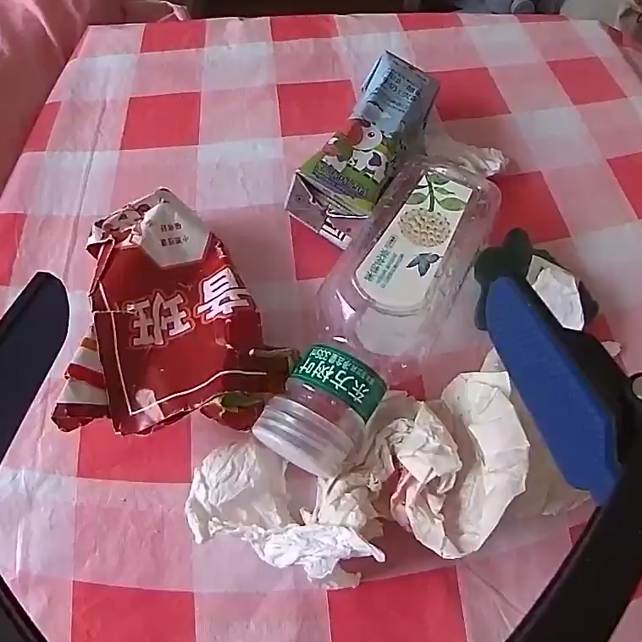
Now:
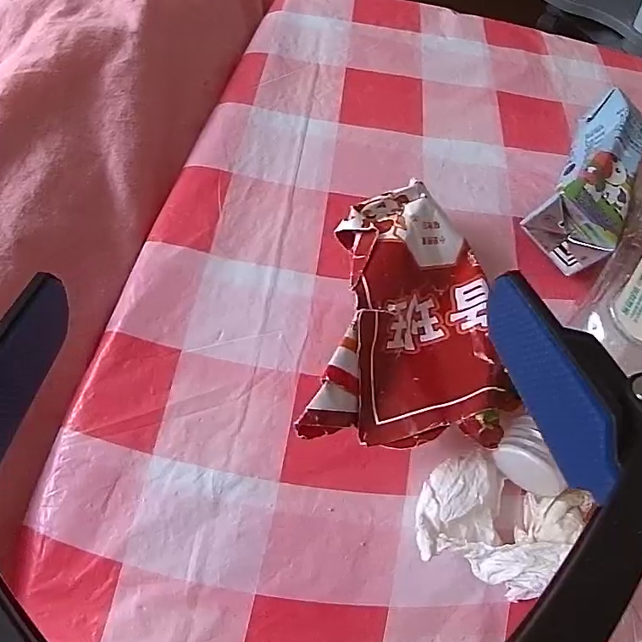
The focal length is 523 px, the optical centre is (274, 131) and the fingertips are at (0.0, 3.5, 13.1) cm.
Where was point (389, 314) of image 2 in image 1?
[128, 313]
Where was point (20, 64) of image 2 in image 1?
out of view
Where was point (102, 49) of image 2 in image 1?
out of view
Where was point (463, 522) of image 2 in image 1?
[239, 505]
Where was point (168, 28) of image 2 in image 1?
out of view
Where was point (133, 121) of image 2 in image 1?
out of view
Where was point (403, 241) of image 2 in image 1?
[138, 246]
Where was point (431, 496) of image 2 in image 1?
[201, 481]
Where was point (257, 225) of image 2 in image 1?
[47, 256]
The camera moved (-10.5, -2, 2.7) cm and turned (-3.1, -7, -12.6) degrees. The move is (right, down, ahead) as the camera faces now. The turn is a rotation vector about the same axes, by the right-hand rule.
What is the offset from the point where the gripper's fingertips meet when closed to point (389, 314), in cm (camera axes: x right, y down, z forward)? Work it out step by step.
Same point in image 1: (128, 313)
Lens distortion: too large to triangulate
Depth ≈ 21.0 cm
Right of the camera ≈ 4.9 cm
Down from the camera ≈ 7.8 cm
From the fingertips = (right, down, depth) − fingertips = (4.9, 7.8, 21.0) − (0.0, 3.5, 13.1) = (4.9, 4.3, 7.9) cm
Would closing now pinch that exact spot? no
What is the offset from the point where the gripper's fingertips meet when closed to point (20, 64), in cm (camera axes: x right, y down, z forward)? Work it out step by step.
Same point in image 1: out of view, so can't triangulate
Depth ≈ 29.2 cm
Right of the camera ≈ -15.6 cm
Down from the camera ≈ -4.1 cm
From the fingertips = (right, down, depth) − fingertips = (-15.6, -4.1, 29.2) − (0.0, 3.5, 13.1) = (-15.6, -7.6, 16.1) cm
Would closing now pinch that exact spot? no
